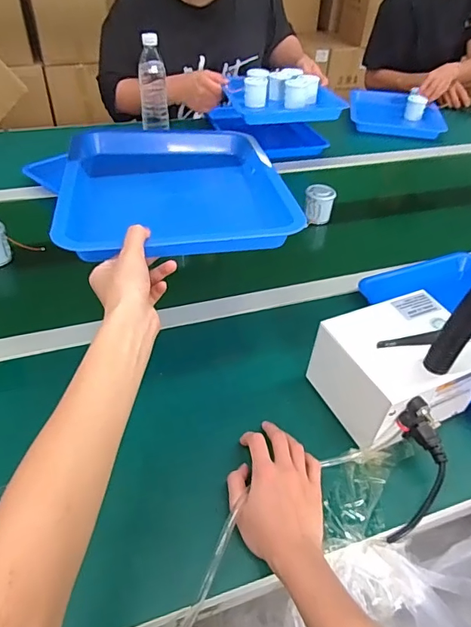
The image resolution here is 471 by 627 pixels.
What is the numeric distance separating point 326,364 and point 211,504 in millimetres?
209

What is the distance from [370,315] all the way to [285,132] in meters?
0.856

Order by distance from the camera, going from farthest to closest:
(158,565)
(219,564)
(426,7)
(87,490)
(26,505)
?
(426,7) > (158,565) > (219,564) > (87,490) > (26,505)

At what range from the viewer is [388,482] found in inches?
19.15

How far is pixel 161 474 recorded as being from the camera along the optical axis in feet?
1.654

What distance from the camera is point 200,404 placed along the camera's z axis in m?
0.561

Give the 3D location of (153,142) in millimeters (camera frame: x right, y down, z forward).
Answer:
(-124, -259, 697)

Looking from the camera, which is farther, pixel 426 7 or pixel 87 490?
pixel 426 7

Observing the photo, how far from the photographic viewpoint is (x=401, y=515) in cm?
45.9

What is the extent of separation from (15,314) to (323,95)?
89.1cm

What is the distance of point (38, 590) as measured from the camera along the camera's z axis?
245mm

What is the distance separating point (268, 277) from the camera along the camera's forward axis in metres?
1.037

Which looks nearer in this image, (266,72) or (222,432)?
(222,432)

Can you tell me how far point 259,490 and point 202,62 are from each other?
1.148 metres

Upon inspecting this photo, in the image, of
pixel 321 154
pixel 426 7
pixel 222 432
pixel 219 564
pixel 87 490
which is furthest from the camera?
pixel 426 7

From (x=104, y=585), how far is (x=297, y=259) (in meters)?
0.780

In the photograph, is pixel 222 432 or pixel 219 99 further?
pixel 219 99

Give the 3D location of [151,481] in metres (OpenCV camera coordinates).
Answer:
(-0.093, 0.187, 0.497)

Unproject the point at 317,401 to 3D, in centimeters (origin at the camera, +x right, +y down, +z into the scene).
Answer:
(10.3, 11.1, 56.7)

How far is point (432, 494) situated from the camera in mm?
465

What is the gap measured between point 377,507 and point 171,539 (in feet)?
0.720

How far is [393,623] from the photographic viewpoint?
0.427 m

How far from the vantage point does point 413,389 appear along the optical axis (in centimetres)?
46.2
